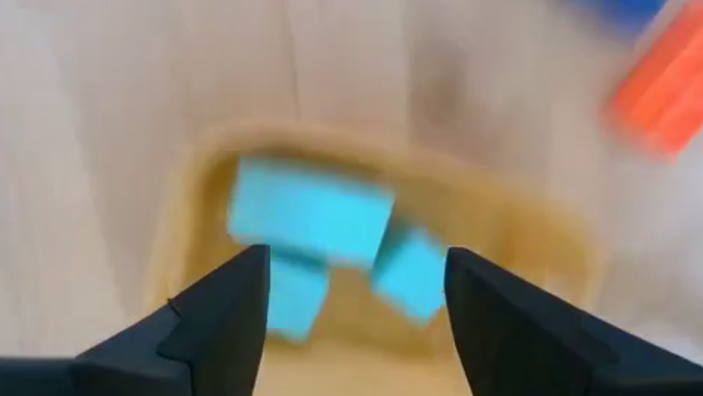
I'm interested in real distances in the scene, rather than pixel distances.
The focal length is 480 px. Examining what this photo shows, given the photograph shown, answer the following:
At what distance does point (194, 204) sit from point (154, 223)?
2.1 centimetres

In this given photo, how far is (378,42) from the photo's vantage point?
0.211 metres

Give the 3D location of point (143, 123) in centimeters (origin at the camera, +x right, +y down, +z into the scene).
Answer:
(-9.2, -3.3, 20.3)

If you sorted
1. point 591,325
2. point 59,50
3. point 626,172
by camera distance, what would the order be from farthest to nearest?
point 626,172 → point 59,50 → point 591,325

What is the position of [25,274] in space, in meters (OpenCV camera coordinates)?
(-0.151, 0.035, 0.210)

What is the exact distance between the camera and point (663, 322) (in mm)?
276

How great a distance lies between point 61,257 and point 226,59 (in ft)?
0.390

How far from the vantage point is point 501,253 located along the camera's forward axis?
24.8 centimetres

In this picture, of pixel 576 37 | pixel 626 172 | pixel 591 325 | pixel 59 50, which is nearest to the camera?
pixel 591 325

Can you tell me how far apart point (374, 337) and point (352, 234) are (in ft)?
0.191

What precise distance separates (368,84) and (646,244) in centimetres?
17.1

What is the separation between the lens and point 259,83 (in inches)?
8.15

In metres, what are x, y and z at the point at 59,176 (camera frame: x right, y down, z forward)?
(-0.130, -0.010, 0.202)

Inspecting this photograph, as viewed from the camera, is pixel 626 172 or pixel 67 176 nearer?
pixel 67 176

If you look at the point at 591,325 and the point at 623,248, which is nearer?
the point at 591,325

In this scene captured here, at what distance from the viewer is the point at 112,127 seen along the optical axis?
0.659 feet

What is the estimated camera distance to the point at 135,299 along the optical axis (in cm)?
22.1

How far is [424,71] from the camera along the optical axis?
0.716 feet

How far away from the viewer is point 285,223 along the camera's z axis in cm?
19.2

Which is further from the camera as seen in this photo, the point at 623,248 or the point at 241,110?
the point at 623,248

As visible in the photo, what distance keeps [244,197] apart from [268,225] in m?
0.015

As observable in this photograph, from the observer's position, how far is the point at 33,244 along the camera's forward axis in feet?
0.680

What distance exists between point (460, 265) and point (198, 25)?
6.24 inches
